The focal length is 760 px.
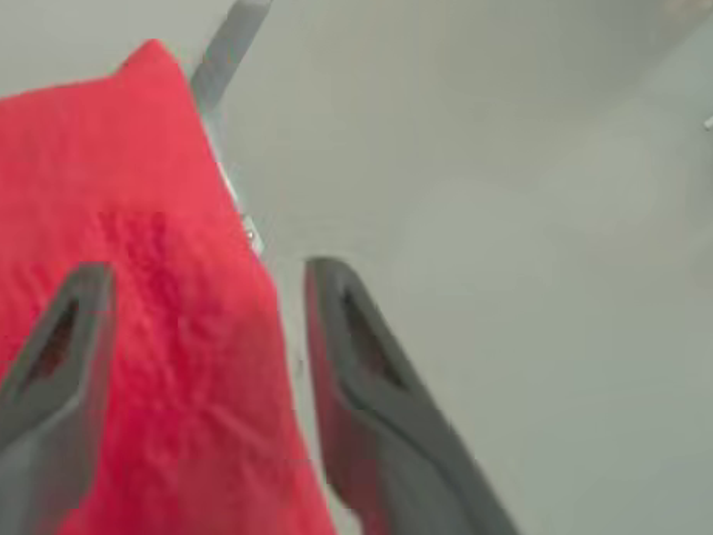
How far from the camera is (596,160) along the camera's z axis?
1.744m

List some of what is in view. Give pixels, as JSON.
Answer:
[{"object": "pale floor", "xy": [582, 285]}]

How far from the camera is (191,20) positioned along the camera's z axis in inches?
28.43

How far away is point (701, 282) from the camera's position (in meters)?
1.670

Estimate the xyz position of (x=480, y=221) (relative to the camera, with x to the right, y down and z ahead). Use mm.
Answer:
(202, -79, 1381)

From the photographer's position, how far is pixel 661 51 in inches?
90.71

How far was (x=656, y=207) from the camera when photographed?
1.757 metres

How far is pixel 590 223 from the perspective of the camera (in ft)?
5.187

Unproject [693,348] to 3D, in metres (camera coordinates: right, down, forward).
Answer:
(0.571, 0.138, 1.501)

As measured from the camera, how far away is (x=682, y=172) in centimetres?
192.8

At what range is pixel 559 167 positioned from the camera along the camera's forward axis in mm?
1643
